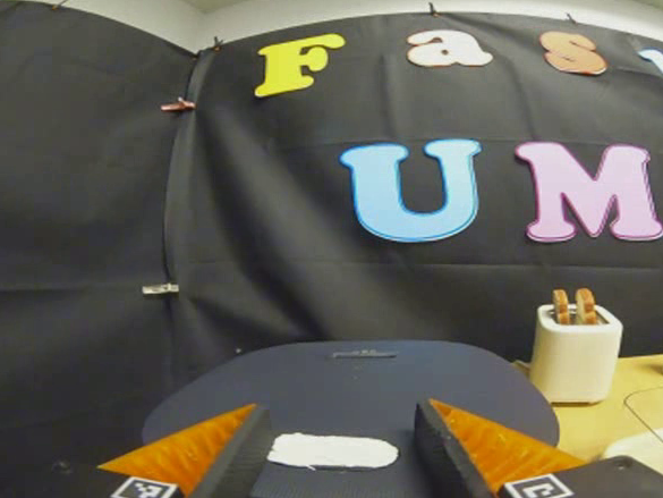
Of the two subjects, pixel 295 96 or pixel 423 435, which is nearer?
pixel 423 435

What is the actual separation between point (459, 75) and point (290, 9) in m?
0.70

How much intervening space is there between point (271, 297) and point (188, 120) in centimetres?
70.2

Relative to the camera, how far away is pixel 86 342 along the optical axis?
2.354 feet

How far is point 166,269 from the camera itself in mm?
981

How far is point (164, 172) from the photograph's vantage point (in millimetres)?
1005

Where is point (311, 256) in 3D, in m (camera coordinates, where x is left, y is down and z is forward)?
(0.050, 0.022, 0.889)

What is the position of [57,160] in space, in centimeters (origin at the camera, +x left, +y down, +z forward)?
(68.0, -26.7, 68.3)

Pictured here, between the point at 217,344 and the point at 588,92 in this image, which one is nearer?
the point at 588,92

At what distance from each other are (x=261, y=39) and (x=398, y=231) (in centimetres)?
87.6

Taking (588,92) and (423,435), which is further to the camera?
(588,92)

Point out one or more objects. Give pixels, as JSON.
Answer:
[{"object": "rice cooker", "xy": [350, 410]}]

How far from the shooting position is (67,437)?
0.58 meters

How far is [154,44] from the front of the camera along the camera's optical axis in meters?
0.95

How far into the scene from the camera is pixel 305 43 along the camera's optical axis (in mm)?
941

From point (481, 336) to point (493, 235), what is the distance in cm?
27.1

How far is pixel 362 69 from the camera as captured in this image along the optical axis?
35.00 inches

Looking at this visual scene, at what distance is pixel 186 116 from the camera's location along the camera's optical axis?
3.455 ft
